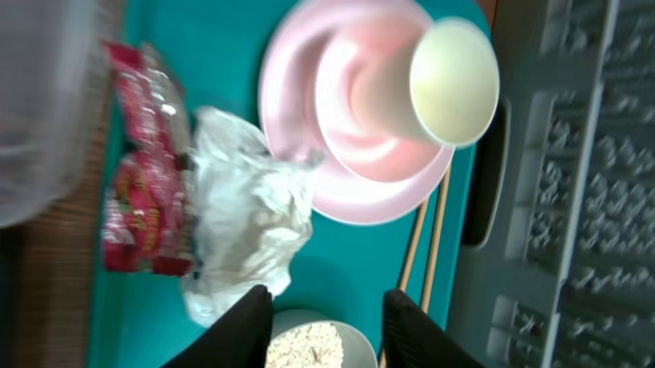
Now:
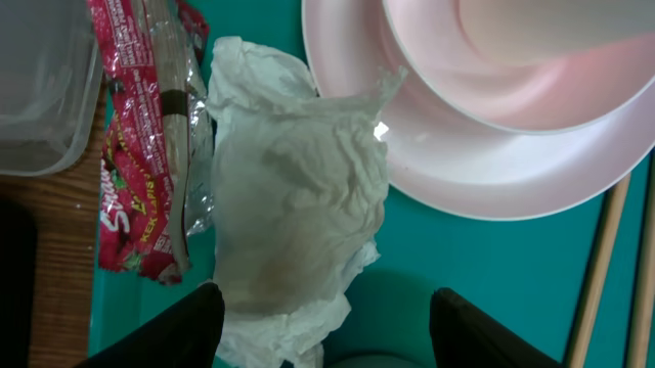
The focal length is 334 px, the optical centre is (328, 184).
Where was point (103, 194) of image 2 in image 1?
[108, 217]
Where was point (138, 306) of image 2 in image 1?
[123, 295]
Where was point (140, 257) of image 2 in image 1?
[149, 261]
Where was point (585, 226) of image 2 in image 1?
[406, 223]
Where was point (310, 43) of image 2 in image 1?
[265, 116]
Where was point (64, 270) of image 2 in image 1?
[53, 275]
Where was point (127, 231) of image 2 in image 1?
[132, 243]
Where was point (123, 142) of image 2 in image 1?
[140, 184]
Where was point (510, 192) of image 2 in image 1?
[370, 207]
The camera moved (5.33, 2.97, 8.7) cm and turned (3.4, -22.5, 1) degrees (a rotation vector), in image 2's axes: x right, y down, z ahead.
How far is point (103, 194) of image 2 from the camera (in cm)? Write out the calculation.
Match in image 1: (108, 217)
Lens distortion: small
Corrected for the turn = (108, 217) rotated by (-3.4, 22.5, -1) degrees = (264, 233)
Parallax in x = 264 − 103 = 161 px
Pixels from centre = 264 − 328 = -64 px
Depth = (focal length × move right − pixels from centre × move ahead) ÷ parallax = (334 × 5.33 − (-64) × 8.7) ÷ 161 = (1780.22 − (-556.8)) ÷ 161 = 2337.02 ÷ 161 = 14.5 cm
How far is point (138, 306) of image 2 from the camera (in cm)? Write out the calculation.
Match in image 1: (123, 295)
Lens distortion: small
Corrected for the turn = (123, 295) rotated by (-3.4, 22.5, -1) degrees = (274, 303)
Parallax in x = 274 − 138 = 136 px
Pixels from centre = 274 − 328 = -54 px
Depth = (focal length × move right − pixels from centre × move ahead) ÷ parallax = (334 × 5.33 − (-54) × 8.7) ÷ 136 = (1780.22 − (-469.8)) ÷ 136 = 2250.02 ÷ 136 = 16.5 cm
